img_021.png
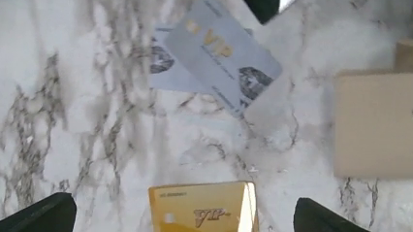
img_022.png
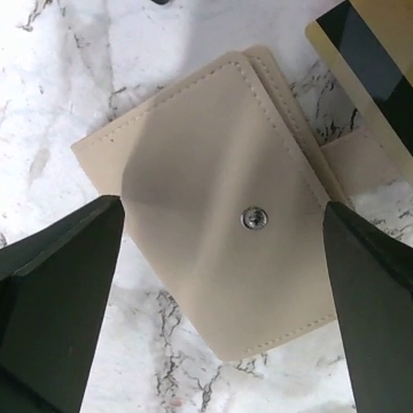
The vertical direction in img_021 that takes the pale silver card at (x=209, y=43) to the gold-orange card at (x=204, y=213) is down.
